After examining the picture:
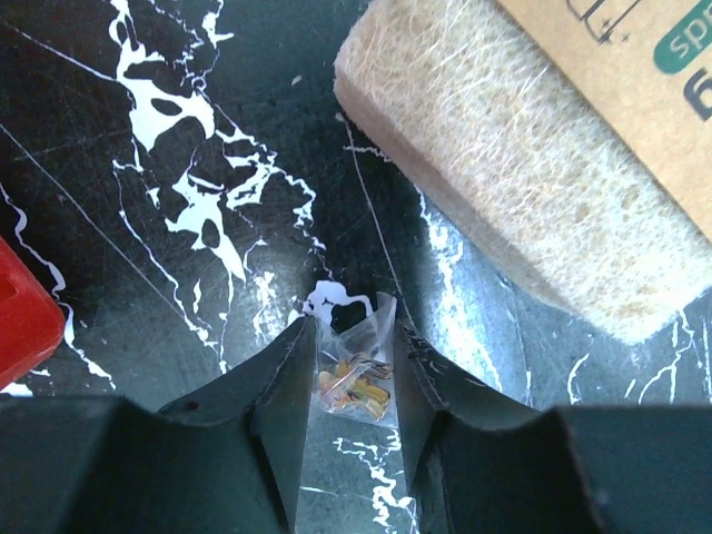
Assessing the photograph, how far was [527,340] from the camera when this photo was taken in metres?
0.153

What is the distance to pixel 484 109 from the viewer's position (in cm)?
9.0

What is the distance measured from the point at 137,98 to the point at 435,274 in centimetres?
11.4

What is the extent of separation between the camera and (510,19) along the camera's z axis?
8.5 centimetres

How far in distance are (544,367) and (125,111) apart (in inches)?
6.59

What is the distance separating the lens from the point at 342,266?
0.488ft

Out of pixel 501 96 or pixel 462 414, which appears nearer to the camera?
pixel 462 414

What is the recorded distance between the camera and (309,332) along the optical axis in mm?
131

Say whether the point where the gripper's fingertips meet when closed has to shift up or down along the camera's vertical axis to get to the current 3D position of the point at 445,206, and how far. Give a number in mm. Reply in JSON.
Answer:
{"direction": "up", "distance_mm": 38}

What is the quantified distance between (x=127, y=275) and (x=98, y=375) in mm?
41

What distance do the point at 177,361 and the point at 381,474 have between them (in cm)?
8.8

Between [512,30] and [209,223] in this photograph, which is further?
[209,223]

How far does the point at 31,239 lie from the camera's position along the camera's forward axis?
15.0cm

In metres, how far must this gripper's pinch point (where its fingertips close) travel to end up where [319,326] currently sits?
0.012

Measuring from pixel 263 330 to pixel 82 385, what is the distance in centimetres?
7.3

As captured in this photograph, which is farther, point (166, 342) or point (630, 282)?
point (166, 342)

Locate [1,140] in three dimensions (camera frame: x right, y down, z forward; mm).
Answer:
(-119, -43, 143)

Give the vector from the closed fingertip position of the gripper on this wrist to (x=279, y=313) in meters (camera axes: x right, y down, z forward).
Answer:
(-0.025, -0.004, 0.004)

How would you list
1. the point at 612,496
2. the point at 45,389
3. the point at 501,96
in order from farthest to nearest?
1. the point at 45,389
2. the point at 501,96
3. the point at 612,496

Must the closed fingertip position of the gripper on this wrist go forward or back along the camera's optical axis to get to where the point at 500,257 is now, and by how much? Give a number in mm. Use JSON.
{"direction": "back", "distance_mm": 25}

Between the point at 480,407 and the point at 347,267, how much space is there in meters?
0.084

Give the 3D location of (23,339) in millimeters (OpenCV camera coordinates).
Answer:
(-97, 20, 124)

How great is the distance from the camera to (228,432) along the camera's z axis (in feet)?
0.173

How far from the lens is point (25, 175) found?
0.476 ft

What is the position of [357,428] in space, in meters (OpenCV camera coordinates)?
(0.000, 0.059, 0.162)

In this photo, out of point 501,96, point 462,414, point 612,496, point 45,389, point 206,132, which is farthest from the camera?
point 45,389

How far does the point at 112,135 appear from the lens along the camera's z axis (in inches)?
5.57
